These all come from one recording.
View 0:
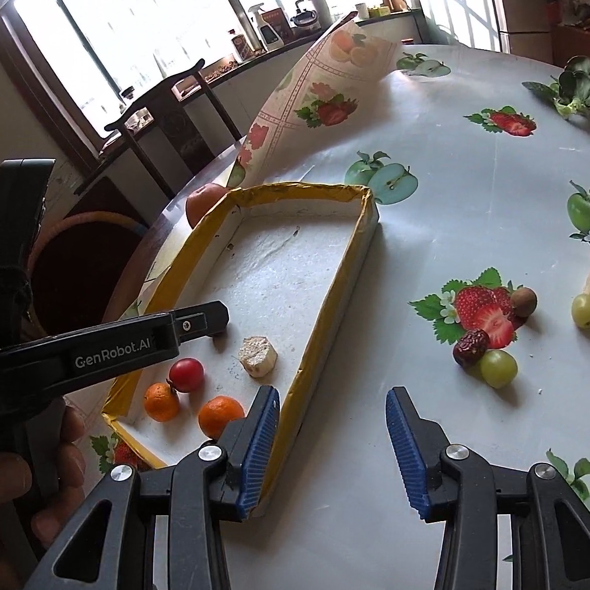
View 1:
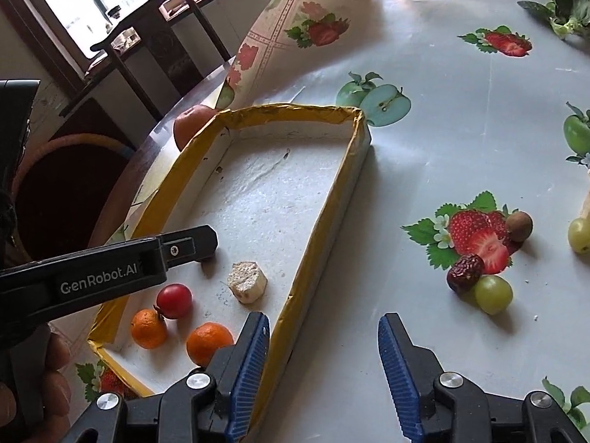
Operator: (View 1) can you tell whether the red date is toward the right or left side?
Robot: right
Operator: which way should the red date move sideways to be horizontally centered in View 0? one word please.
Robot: left
